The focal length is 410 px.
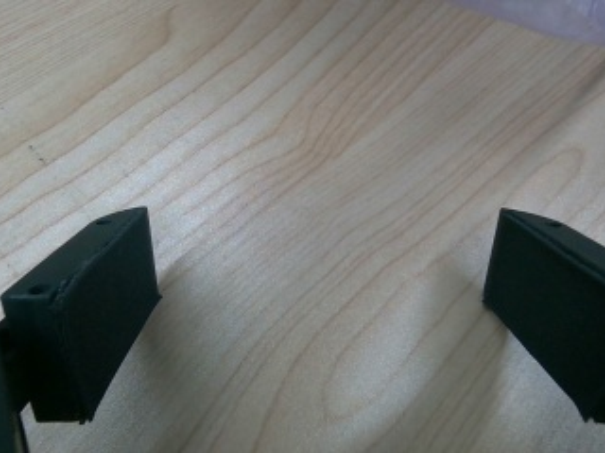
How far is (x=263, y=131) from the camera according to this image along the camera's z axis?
122mm

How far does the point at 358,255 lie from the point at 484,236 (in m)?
0.034

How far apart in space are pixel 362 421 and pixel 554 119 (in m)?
0.106

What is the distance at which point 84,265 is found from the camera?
0.215 ft

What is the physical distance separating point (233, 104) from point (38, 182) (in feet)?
0.197

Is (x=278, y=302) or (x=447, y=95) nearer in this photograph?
(x=278, y=302)

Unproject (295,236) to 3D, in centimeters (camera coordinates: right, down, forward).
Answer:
(-0.2, 0.3, 10.8)

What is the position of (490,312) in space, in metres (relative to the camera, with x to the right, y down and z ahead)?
(0.046, 0.021, 0.101)

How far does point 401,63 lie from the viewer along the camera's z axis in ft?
0.445

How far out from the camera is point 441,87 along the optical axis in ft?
0.432

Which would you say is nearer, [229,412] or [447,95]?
[229,412]

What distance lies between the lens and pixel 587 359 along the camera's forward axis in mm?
68

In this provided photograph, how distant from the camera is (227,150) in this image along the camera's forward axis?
4.68 inches

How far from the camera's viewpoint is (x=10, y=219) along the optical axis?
107 mm

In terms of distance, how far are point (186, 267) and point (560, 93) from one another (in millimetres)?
127

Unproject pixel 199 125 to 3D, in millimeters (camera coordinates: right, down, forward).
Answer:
(-31, -30, 122)

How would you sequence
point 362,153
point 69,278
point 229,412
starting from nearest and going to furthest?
point 69,278
point 229,412
point 362,153

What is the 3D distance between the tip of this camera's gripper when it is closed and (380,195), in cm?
2.2

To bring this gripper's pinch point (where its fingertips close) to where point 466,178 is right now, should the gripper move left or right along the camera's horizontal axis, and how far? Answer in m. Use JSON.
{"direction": "right", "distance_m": 0.040}

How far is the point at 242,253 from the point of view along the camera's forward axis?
105 mm

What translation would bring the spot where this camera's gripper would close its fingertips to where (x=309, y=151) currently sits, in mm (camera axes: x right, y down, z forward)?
(-4, -29, 6)

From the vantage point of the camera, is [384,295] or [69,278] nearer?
[69,278]

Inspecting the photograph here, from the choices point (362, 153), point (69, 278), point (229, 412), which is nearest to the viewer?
point (69, 278)

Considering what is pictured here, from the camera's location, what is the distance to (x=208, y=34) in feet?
0.456

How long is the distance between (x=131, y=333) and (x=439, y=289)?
7.2 centimetres

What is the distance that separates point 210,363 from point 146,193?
1.95 inches

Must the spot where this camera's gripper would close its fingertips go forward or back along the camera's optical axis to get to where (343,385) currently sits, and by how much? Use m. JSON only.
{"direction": "back", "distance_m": 0.021}
